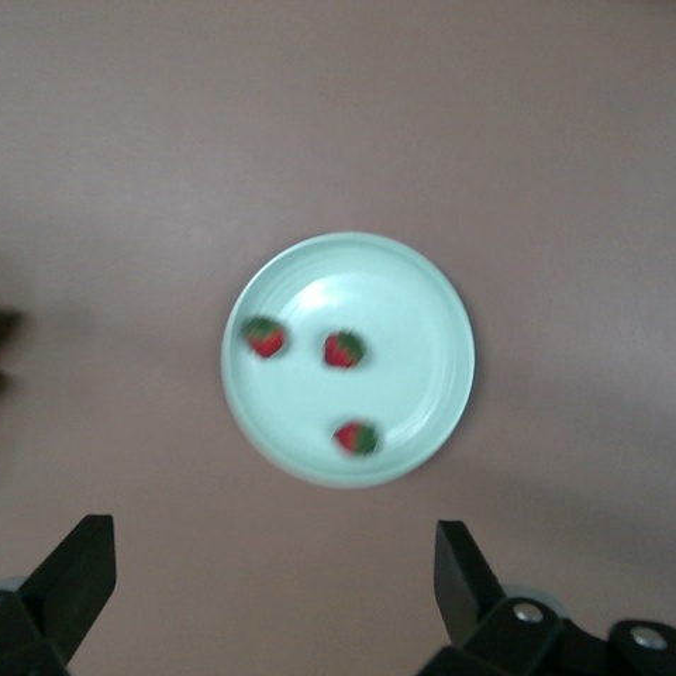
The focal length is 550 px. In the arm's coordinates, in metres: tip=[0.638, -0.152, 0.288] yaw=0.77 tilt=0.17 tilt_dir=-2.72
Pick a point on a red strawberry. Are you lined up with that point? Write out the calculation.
Red strawberry: pixel (264, 331)
Spot straight below the gripper: (354, 408)
Error right in the picture ≈ -0.071 m
Error up in the picture ≈ 0.065 m
Picture right, in the arm's axes = (cos(yaw), sin(yaw)) = (cos(0.77), sin(0.77)) = (0.718, 0.696)
Picture up, in the arm's axes = (-sin(yaw), cos(yaw)) = (-0.696, 0.718)
Move = error right × picture right + error up × picture up = -0.071 × (0.718, 0.696) + 0.065 × (-0.696, 0.718) = (-0.096, -0.003) m
Target = tip + move = (0.638, -0.152) + (-0.096, -0.003) = (0.542, -0.155) m
Length of the move = √((-0.096)² + (-0.003)²) = 0.096 m
Lined up (within 0.02 m)? 0.096 ≥ 0.02, so no
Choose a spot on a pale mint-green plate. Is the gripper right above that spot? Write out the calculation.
Pale mint-green plate: pixel (359, 282)
Spot straight below the gripper: (354, 408)
Error right in the picture ≈ 0.005 m
Error up in the picture ≈ 0.103 m
Picture right, in the arm's axes = (cos(yaw), sin(yaw)) = (cos(0.77), sin(0.77)) = (0.718, 0.696)
Picture up, in the arm's axes = (-sin(yaw), cos(yaw)) = (-0.696, 0.718)
Move = error right × picture right + error up × picture up = 0.005 × (0.718, 0.696) + 0.103 × (-0.696, 0.718) = (-0.068, 0.077) m
Target = tip + move = (0.638, -0.152) + (-0.068, 0.077) = (0.570, -0.075) m
Length of the move = √((-0.068)² + 0.077²) = 0.103 m
Lined up (within 0.02 m)? 0.103 ≥ 0.02, so no
